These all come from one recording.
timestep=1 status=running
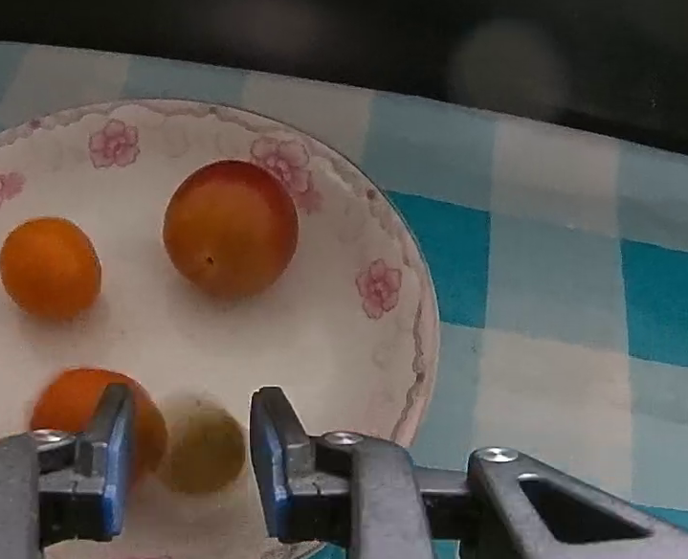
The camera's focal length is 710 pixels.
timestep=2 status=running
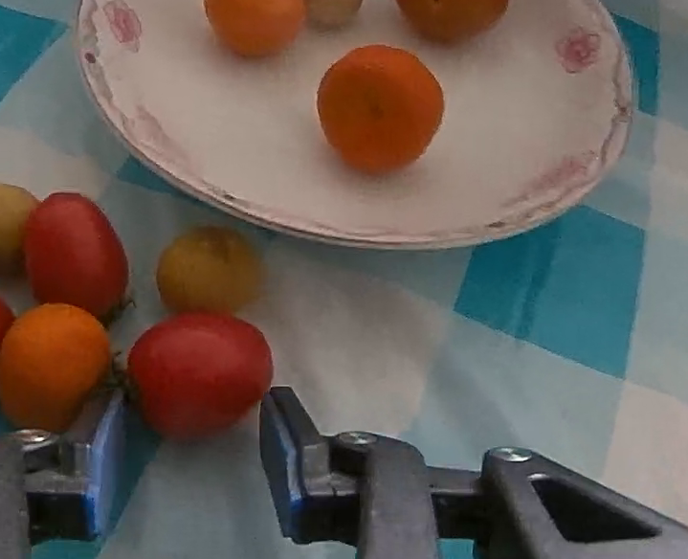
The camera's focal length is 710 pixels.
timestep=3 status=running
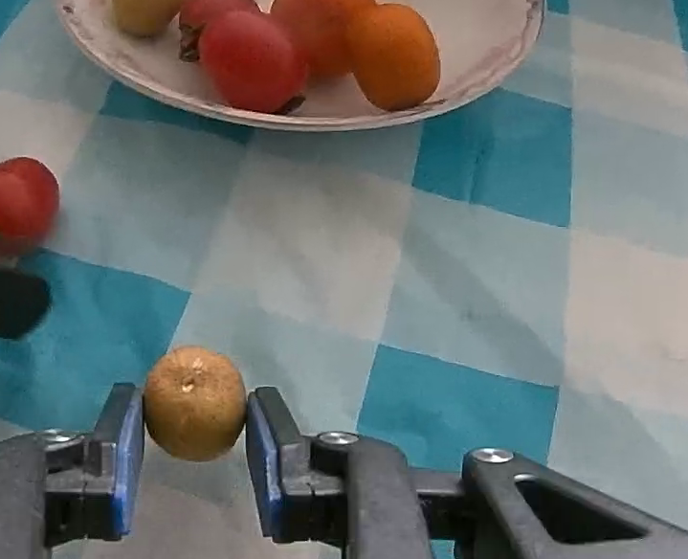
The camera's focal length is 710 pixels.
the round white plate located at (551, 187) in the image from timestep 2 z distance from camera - 19.4 centimeters
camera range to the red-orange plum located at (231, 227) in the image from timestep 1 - 21.1 centimeters
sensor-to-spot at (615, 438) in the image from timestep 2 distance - 18.5 centimeters
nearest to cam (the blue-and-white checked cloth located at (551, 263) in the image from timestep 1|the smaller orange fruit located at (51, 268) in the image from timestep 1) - the smaller orange fruit
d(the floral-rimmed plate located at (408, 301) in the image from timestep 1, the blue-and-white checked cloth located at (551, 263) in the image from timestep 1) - 8.2 centimeters
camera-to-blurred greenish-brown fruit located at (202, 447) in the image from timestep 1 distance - 19.1 centimeters
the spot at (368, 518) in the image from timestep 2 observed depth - 8.2 centimeters
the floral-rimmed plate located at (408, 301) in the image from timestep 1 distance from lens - 21.2 centimeters
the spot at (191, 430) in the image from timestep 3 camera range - 13.7 centimeters
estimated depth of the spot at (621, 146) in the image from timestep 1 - 29.9 centimeters
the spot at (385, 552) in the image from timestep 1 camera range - 7.2 centimeters
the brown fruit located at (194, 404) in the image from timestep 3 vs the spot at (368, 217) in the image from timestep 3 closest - the brown fruit located at (194, 404) in the image from timestep 3
